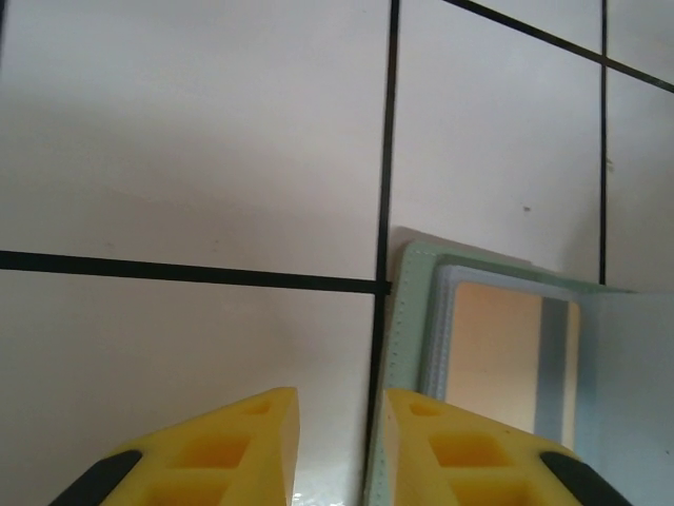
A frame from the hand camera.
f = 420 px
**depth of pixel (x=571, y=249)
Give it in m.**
Approximately 0.157 m

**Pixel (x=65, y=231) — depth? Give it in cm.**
Approximately 9.4 cm

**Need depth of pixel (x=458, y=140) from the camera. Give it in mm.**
Approximately 139 mm

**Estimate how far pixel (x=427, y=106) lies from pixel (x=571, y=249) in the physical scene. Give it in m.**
Approximately 0.079 m

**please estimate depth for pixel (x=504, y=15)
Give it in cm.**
Approximately 15.1 cm

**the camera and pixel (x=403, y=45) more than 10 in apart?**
No

